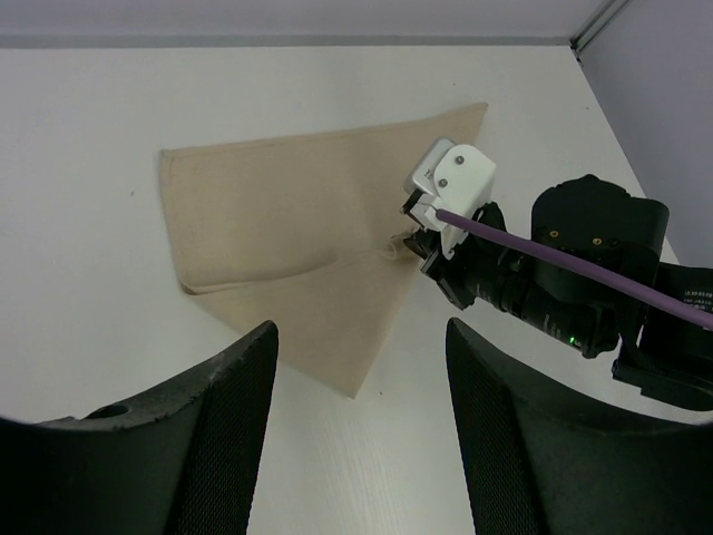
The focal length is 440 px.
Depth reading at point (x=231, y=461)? Approx. 96 millimeters.
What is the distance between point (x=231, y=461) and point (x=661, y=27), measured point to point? Approx. 932 millimeters.
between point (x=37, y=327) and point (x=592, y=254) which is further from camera Point (x=37, y=327).
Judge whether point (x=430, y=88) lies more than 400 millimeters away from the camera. Yes.
